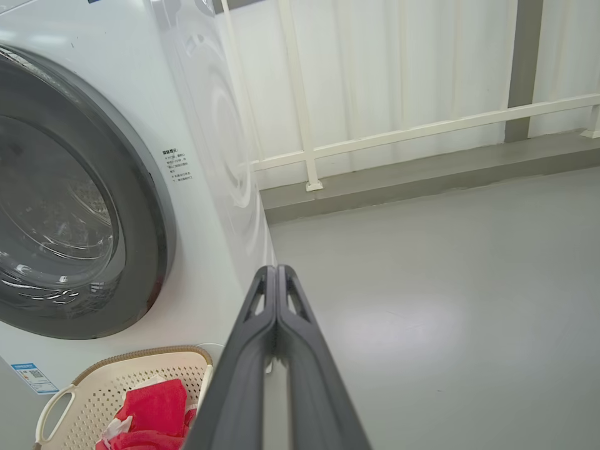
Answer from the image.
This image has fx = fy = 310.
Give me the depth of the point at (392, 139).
126.2 cm
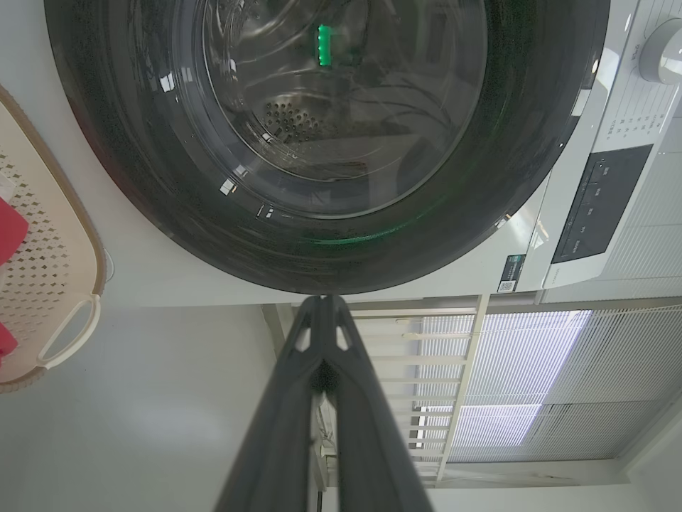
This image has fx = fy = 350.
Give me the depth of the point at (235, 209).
39.9 cm
